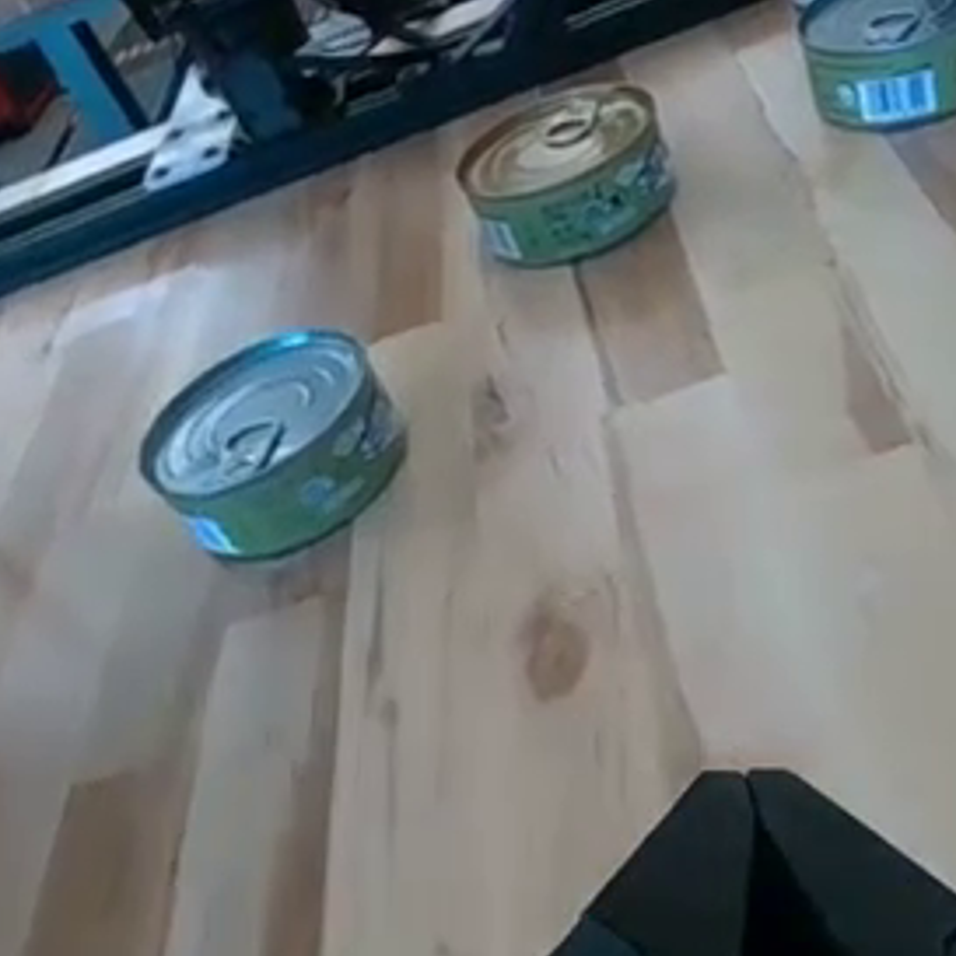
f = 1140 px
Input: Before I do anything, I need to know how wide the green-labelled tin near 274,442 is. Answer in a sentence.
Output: It's about 0.078 m across.
